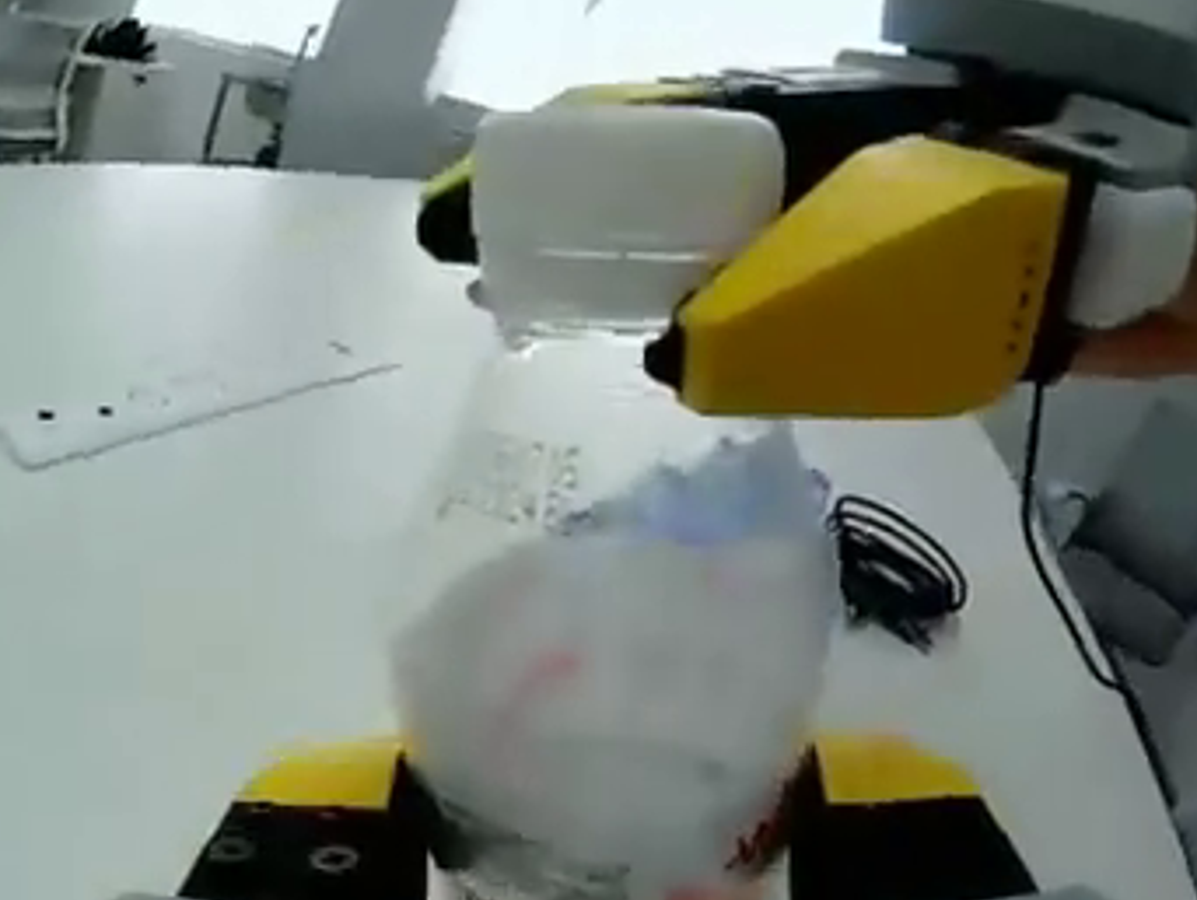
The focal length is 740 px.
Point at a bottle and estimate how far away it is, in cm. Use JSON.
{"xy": [624, 569], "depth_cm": 7.3}
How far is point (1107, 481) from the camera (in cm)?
178.6
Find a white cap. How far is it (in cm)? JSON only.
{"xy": [607, 208], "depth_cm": 7.1}
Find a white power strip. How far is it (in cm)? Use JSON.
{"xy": [78, 428], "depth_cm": 28.1}
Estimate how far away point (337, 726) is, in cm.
20.6
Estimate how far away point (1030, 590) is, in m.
0.521
